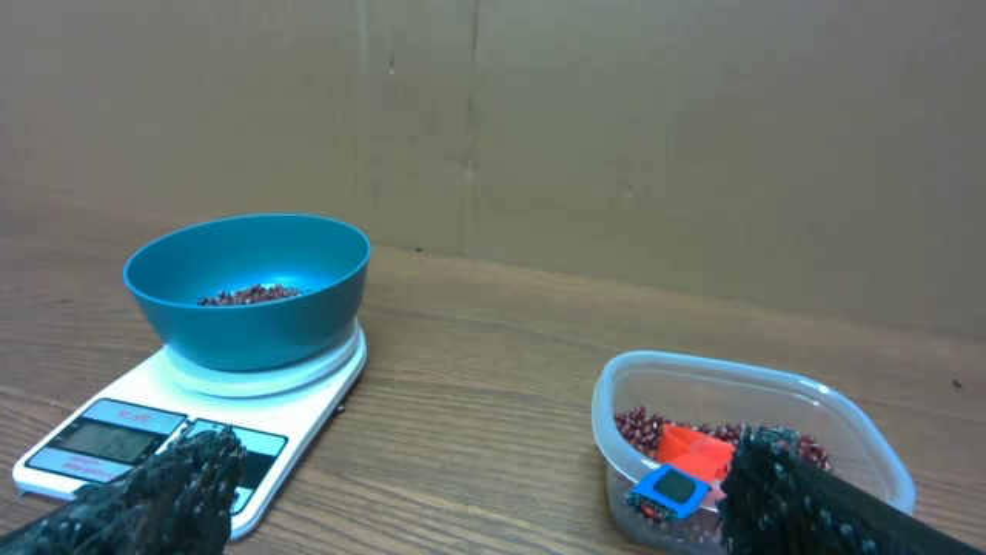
To bring the tool in line with the blue bowl located at (299,252), nudge it left.
To bring the tool in line with the scale located at (173,395), nudge it left.
The blue bowl located at (299,252) lies at roughly four hundred fifty-two millimetres from the camera.
The remaining forward travel before the fingers are even with the scale located at (173,395) is two hundred six millimetres.
